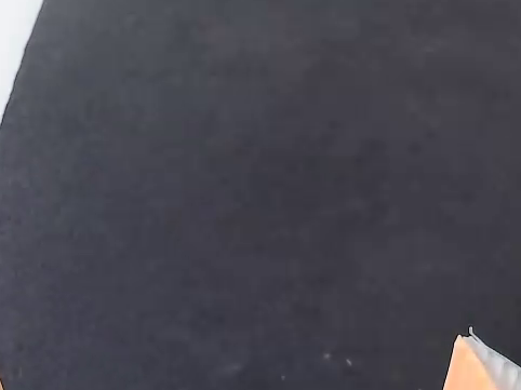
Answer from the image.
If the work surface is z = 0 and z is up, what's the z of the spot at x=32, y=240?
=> 0.0 cm
